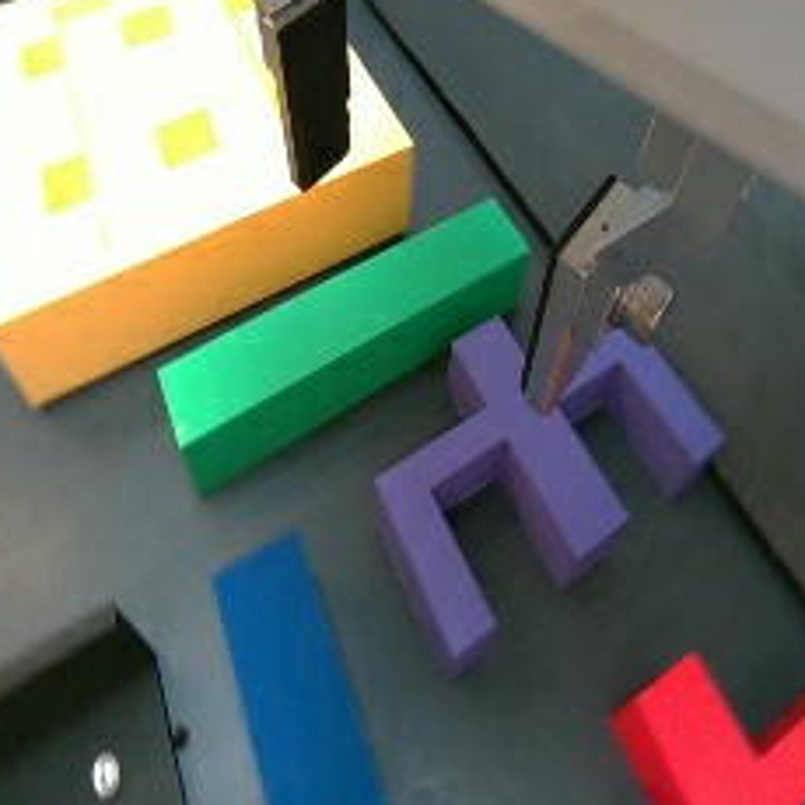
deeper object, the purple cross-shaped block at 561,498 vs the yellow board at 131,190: The yellow board
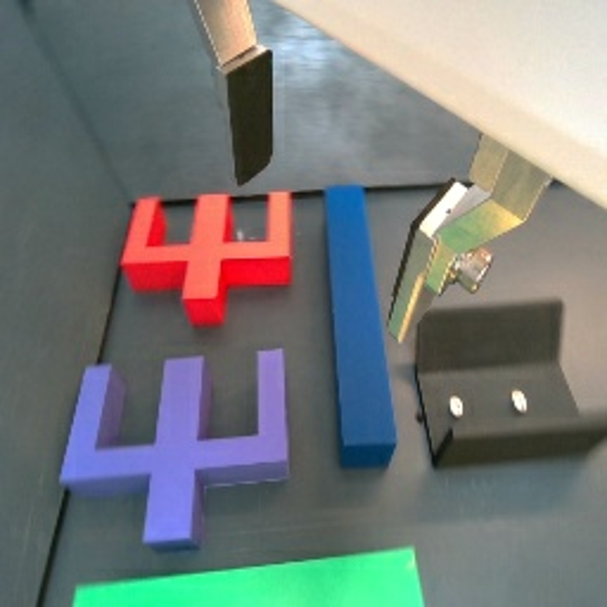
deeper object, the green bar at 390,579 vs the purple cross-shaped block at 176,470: The purple cross-shaped block
